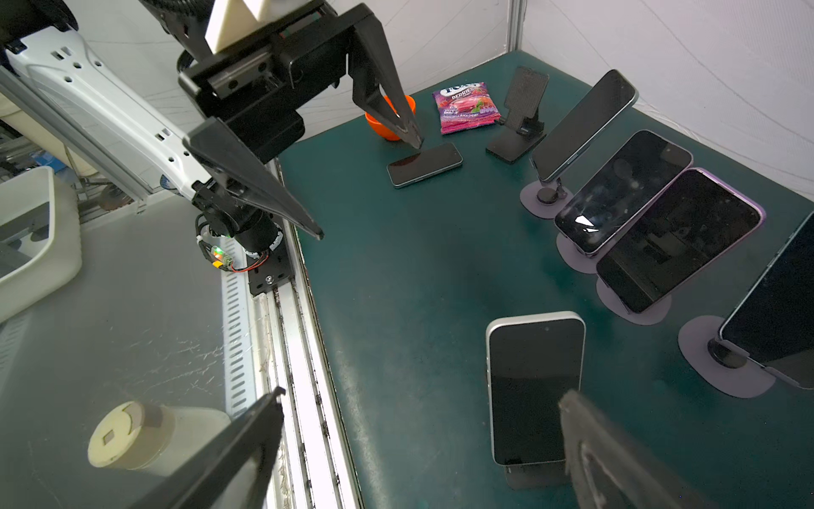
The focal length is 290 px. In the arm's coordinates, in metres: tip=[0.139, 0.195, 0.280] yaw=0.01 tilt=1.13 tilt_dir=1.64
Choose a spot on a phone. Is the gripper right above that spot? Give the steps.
Phone: pixel (702, 216)
Going straight down, the gripper lands at: (448, 461)
Error right in the picture ≈ 0.250 m
Error up in the picture ≈ 0.163 m
Picture right, in the arm's axes = (cos(yaw), sin(yaw)) = (cos(0.01), sin(0.01)) = (1.000, 0.010)
Picture up, in the arm's axes = (-sin(yaw), cos(yaw)) = (-0.010, 1.000)
Move = error right × picture right + error up × picture up = 0.250 × (1.000, 0.010) + 0.163 × (-0.010, 1.000) = (0.248, 0.166) m
New position = tip + move = (0.139, 0.195) + (0.248, 0.166) = (0.387, 0.361) m
Length of the move = √(0.248² + 0.166²) = 0.298 m
Lined up (within 0.02 m)? 0.298 ≥ 0.02, so no
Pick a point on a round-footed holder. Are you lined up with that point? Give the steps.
Round-footed holder: pixel (742, 382)
Going straight down, the gripper lands at: (448, 461)
Error right in the picture ≈ 0.321 m
Error up in the picture ≈ 0.060 m
Picture right, in the arm's axes = (cos(yaw), sin(yaw)) = (cos(0.01), sin(0.01)) = (1.000, 0.010)
Picture up, in the arm's axes = (-sin(yaw), cos(yaw)) = (-0.010, 1.000)
Move = error right × picture right + error up × picture up = 0.321 × (1.000, 0.010) + 0.060 × (-0.010, 1.000) = (0.320, 0.063) m
New position = tip + move = (0.139, 0.195) + (0.320, 0.063) = (0.459, 0.258) m
Length of the move = √(0.320² + 0.063²) = 0.326 m
Lined up (within 0.02 m)? 0.326 ≥ 0.02, so no
